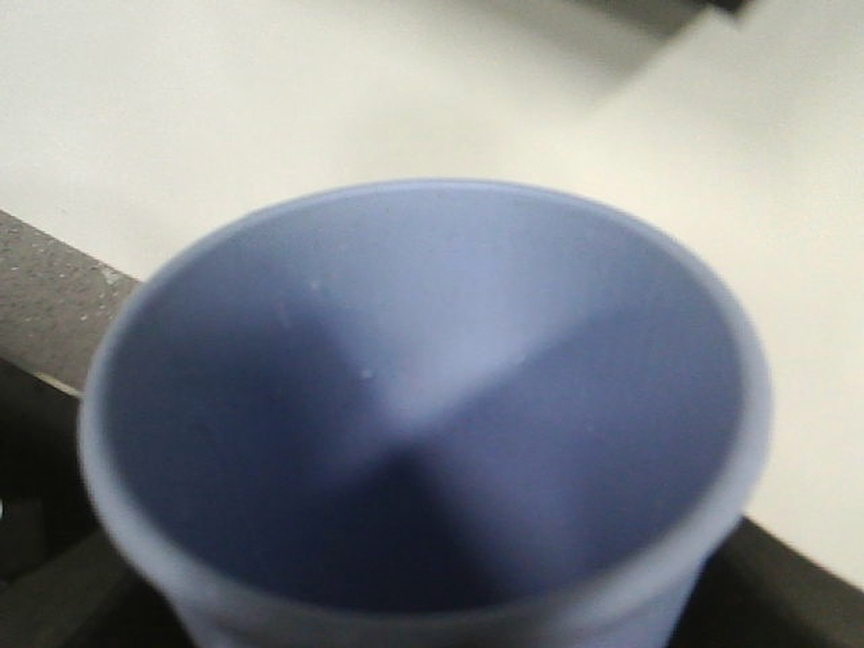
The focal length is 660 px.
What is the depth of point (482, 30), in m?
0.307
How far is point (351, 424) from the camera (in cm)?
13.4
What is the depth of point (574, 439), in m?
0.127
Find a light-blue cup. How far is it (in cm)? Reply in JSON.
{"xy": [432, 432], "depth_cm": 14.0}
